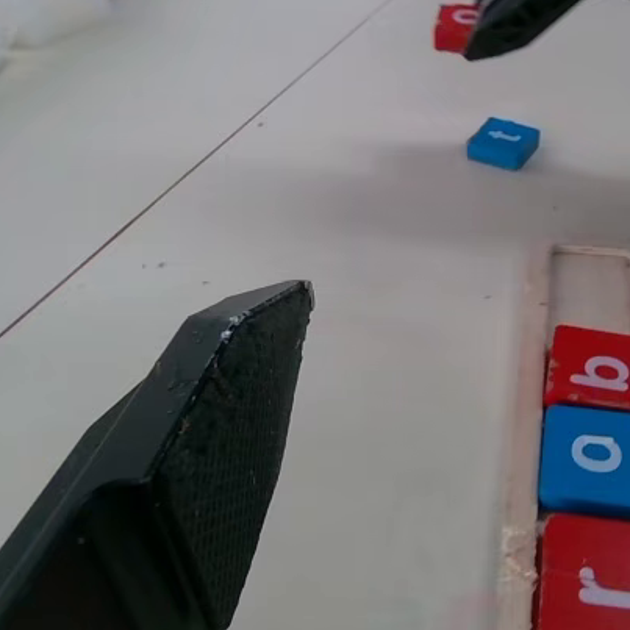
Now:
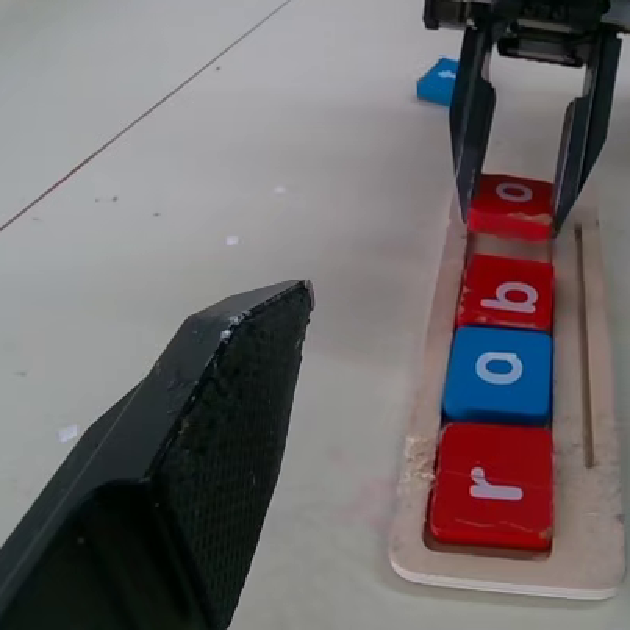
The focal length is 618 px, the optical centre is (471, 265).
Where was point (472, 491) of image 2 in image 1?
[582, 596]
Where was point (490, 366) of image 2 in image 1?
[586, 451]
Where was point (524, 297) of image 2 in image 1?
[615, 374]
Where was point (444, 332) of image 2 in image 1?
[533, 410]
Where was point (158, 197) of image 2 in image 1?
[210, 260]
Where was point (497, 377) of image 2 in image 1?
[596, 464]
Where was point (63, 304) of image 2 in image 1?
[118, 377]
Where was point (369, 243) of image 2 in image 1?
[437, 311]
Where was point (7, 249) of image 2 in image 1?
[55, 315]
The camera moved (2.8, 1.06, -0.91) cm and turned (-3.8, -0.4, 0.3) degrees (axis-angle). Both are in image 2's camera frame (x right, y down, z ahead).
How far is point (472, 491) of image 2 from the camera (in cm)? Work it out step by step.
Match in image 1: (582, 596)
Lens distortion: small
With the camera's turn undone = (582, 596) rotated by (3.8, 0.4, -0.3) degrees = (584, 545)
Shift in x = 584 − 472 = 112 px
Pixels from centre = 584 − 471 = 113 px
Depth = (focal length × move right − pixels from centre × move ahead) / shift = (618 × 2.8 − 113 × (-0.91)) / 112 = (1730.4 − (-102.83)) / 112 = 1833.23 / 112 = 16.4 cm
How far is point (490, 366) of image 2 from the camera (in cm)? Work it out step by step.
Match in image 1: (586, 451)
Lens distortion: small
With the camera's turn undone = (586, 451) rotated by (3.8, 0.4, -0.3) degrees = (589, 407)
Shift in x = 589 − 490 = 99 px
Pixels from centre = 589 − 471 = 118 px
Depth = (focal length × move right − pixels from centre × move ahead) / shift = (618 × 2.8 − 118 × (-0.91)) / 99 = (1730.4 − (-107.38)) / 99 = 1837.78 / 99 = 18.6 cm
